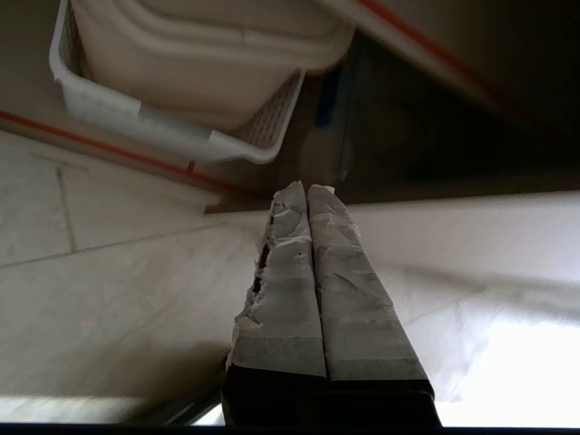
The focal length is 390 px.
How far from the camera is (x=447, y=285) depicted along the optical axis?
1075 mm

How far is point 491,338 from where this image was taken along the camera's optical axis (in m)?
1.19

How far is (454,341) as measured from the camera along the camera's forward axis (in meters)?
1.09

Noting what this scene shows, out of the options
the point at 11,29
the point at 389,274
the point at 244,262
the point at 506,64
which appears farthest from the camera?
the point at 389,274

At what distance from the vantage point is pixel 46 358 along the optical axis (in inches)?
22.44

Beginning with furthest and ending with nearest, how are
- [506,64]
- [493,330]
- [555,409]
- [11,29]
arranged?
[555,409], [493,330], [11,29], [506,64]

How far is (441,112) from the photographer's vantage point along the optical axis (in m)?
0.61

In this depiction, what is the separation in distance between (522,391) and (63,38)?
59.42 inches

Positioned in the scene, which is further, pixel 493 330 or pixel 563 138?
pixel 493 330

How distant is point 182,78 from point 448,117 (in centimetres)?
42.5

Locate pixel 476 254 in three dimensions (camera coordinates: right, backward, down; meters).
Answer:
(0.202, -0.431, 0.040)

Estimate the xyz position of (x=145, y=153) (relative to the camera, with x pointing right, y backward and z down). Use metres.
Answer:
(-0.214, -0.570, -0.094)

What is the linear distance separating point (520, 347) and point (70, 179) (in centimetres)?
137.0

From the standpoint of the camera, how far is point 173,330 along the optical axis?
0.68 meters

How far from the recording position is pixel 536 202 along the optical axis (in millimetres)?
209

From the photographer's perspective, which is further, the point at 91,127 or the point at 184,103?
the point at 91,127

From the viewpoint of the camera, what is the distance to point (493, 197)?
0.23m

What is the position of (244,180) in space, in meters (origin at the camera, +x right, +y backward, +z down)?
(-0.078, -0.664, -0.062)

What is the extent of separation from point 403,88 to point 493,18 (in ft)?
0.77

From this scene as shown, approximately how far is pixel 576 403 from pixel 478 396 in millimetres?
596

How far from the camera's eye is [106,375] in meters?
0.61

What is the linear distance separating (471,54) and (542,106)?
0.424 feet

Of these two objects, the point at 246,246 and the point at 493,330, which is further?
the point at 493,330
